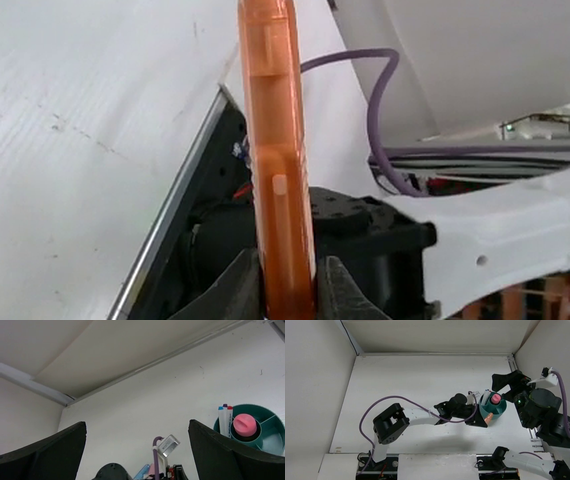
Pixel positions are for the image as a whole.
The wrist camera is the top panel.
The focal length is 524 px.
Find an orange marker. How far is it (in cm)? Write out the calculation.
Location: (274, 145)
Edge pixels: (249, 155), (305, 150)
Span in pixels = √((305 − 249)² + (155 − 150)²) = 56 px
Physical span ≈ 1.2 cm
Distance from the camera = focal length × physical span ÷ span in pixels = 524 × 1.2 ÷ 56 = 11.2 cm
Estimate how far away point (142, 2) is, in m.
0.299
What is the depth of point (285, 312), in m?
0.124
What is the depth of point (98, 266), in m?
0.278
